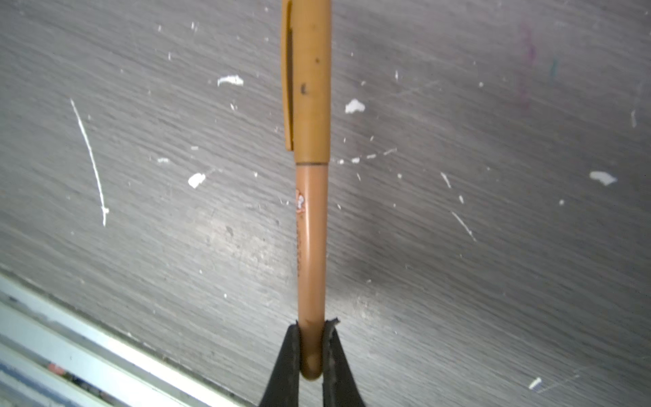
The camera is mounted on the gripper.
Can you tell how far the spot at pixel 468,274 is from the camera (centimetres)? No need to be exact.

13

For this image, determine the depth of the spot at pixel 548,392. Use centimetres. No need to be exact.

13

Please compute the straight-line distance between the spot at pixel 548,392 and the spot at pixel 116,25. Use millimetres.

333

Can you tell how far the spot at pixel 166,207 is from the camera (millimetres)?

149

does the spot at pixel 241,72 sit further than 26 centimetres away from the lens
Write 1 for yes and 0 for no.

0

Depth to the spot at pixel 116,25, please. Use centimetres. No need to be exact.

14

